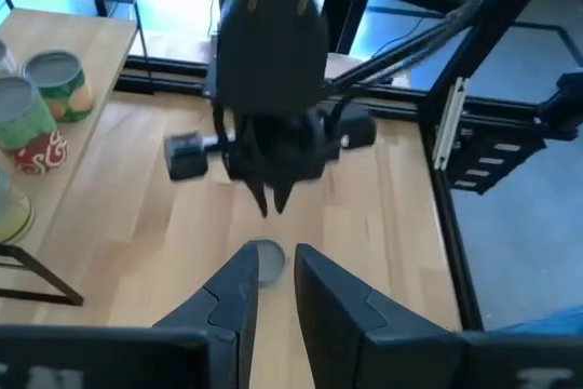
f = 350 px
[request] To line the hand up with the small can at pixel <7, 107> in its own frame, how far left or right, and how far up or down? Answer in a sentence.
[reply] To center the small can at pixel <7, 107> on the tool axis, the gripper moves 23.9 centimetres to the left and 2.4 centimetres up.
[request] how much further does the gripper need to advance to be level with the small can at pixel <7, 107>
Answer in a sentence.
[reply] Along the gripper's pointing direction, the small can at pixel <7, 107> lies ahead of the fingertips by 24.8 centimetres.
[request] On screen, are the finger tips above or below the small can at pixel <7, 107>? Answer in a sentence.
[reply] The finger tips appear below the small can at pixel <7, 107> in the image.
